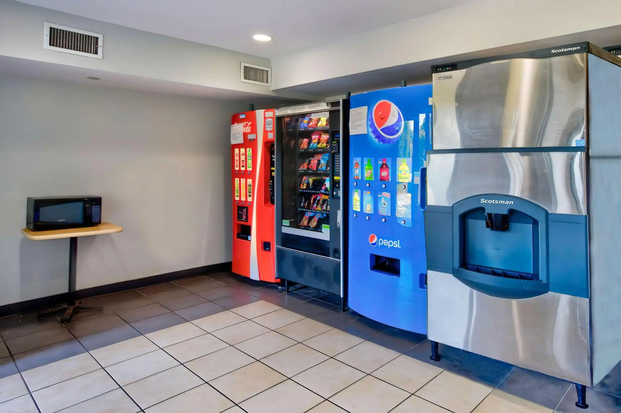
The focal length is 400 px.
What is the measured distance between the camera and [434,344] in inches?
109

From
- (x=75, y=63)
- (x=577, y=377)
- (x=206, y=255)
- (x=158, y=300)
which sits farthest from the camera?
(x=206, y=255)

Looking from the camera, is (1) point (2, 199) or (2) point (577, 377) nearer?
(2) point (577, 377)

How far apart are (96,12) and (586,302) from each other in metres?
3.94

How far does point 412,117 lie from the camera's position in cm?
300

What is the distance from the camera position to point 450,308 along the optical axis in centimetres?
261

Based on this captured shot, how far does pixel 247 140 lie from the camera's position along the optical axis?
4609 millimetres

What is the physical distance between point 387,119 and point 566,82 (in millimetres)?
1293

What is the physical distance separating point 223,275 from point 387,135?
2.96 meters

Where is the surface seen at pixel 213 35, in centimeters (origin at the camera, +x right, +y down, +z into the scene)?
(-93, -163, 377)

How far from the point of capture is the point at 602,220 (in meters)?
2.19

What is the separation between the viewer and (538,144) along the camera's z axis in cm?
218

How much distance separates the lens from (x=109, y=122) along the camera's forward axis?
4227mm

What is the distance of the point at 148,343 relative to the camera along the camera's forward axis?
3094mm

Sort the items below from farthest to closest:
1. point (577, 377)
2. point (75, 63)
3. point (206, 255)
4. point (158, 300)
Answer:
point (206, 255), point (158, 300), point (75, 63), point (577, 377)

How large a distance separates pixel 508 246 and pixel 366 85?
2722 mm

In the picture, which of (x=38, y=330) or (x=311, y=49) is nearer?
(x=38, y=330)

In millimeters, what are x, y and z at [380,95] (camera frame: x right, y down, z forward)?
(563, -893, 3178)

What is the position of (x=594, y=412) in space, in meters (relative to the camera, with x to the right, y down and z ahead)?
(1.55, 1.13, 2.16)

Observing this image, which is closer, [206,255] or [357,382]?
[357,382]

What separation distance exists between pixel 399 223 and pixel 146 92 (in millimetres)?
3223

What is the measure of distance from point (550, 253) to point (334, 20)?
247 cm

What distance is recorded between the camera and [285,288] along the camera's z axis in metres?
4.41
